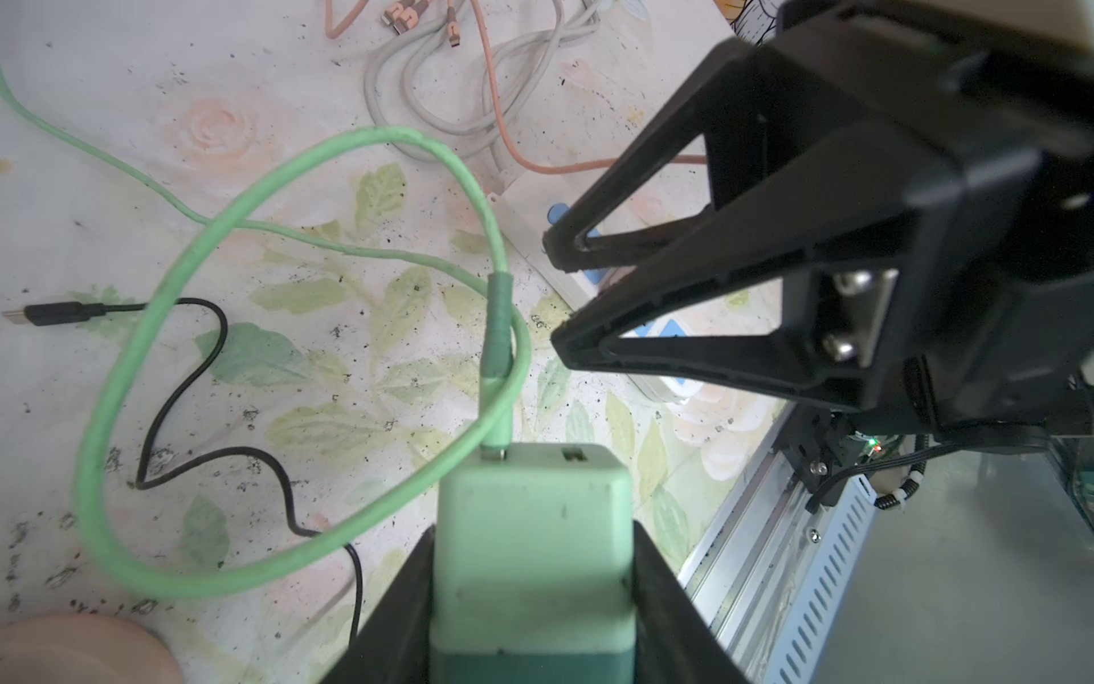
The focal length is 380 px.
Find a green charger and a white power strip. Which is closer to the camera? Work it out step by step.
Green charger: at (533, 552), depth ≈ 7.4 cm
White power strip: at (530, 203), depth ≈ 25.9 cm
Depths: 7.4 < 25.9
Closer: green charger
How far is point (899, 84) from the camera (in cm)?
7.2
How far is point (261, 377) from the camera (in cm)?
20.0
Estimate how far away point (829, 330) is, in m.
0.093
